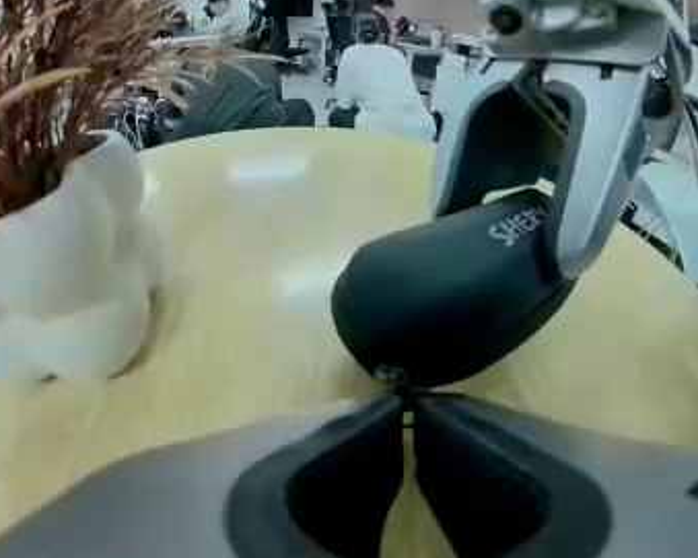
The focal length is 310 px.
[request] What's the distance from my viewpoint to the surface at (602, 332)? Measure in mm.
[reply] approximately 145 millimeters
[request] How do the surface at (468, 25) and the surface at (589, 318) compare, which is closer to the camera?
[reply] the surface at (589, 318)
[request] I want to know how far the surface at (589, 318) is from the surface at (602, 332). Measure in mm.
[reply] approximately 12 millimeters
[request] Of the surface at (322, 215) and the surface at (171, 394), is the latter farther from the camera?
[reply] no
